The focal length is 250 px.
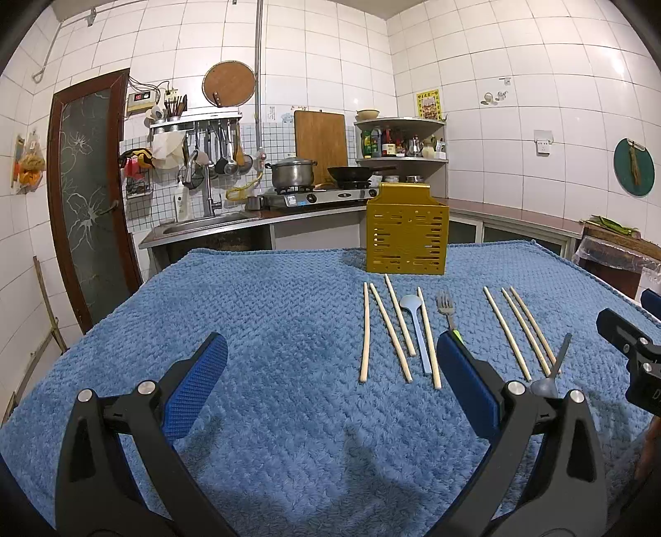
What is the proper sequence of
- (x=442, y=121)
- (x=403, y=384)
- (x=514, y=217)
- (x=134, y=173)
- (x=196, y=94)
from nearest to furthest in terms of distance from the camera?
(x=403, y=384), (x=514, y=217), (x=134, y=173), (x=196, y=94), (x=442, y=121)

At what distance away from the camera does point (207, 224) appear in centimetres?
118.4

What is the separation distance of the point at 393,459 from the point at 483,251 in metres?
0.582

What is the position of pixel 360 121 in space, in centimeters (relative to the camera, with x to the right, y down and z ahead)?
(24.0, -113.4, 180.7)

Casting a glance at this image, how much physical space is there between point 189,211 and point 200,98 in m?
0.754

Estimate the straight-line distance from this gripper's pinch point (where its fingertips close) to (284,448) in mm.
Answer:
111

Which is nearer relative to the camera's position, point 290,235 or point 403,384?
point 403,384

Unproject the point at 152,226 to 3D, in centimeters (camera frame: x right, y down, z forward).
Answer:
(-111.2, -23.3, 130.3)

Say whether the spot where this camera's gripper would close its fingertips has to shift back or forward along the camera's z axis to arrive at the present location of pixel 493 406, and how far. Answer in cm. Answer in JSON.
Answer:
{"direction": "back", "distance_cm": 7.4}

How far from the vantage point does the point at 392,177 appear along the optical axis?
199.6 centimetres

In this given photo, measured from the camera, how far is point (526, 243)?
597 mm

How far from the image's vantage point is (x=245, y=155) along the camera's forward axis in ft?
4.781

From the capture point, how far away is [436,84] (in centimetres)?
161.1

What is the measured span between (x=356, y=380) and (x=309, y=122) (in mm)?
1835

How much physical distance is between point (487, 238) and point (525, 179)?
2.184ft

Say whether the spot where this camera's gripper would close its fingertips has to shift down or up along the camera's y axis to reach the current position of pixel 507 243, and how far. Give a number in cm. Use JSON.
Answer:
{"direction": "up", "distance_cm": 9.3}

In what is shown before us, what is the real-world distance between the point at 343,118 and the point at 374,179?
0.559 meters

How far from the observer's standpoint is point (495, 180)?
1485 mm

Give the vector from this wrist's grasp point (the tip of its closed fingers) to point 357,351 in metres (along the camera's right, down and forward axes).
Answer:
(0.030, 0.060, 0.133)

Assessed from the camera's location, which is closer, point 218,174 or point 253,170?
point 218,174

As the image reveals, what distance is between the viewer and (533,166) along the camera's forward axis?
1194 millimetres

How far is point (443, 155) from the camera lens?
1.761 meters

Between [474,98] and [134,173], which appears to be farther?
[474,98]

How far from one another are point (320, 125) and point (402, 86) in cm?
100.7

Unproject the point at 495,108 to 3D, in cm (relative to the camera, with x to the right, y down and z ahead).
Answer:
(117.9, -110.7, 127.9)

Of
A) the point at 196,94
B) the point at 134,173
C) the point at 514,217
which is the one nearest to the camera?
the point at 514,217

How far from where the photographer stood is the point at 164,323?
30.7cm
